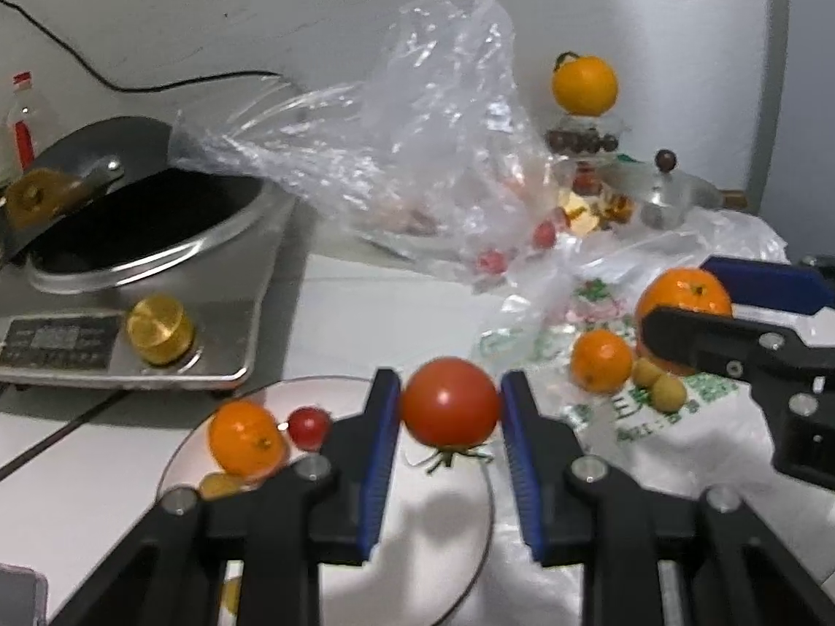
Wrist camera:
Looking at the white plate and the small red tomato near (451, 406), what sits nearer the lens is the small red tomato.
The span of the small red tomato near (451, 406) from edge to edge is 26 millimeters.
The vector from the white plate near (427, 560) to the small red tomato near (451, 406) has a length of 131 millimeters.
